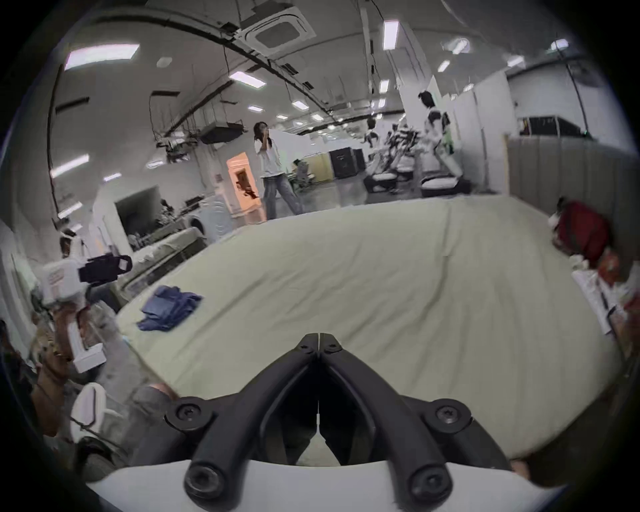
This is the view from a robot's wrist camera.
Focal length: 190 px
1. What is the Euclidean distance between the surface at (440, 121) and the surface at (409, 391)?
Options: 2.6 m | 3.9 m | 5.9 m
2.6 m
2. What is the Euclidean distance between the surface at (338, 335) and the surface at (240, 115)?
Options: 15.0 m | 9.5 m
9.5 m
3. What is the Euclidean distance between the surface at (324, 199) and the surface at (469, 273)?
Options: 6.9 m | 4.4 m
4.4 m
4. Work out how far the surface at (469, 273) is from the camera's viewpoint.
0.3 m
5. Tell me whether the surface at (324, 199) is closer to the camera than the surface at (440, 121).
Options: No | Yes
No
6. How far is the surface at (302, 132) from where the picture was taken?
Options: 7.1 m | 14.9 m
7.1 m
7. From where this photo was taken, how far away is the surface at (338, 335)?
Options: 0.3 m | 0.2 m
0.3 m
